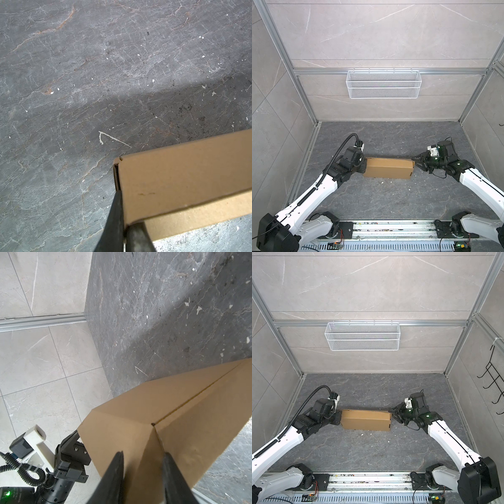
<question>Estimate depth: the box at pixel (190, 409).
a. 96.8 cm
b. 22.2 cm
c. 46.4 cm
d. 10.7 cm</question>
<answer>d</answer>
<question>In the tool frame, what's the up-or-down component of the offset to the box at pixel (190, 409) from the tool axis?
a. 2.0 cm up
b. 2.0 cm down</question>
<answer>a</answer>
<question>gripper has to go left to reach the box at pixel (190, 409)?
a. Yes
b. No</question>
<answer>b</answer>
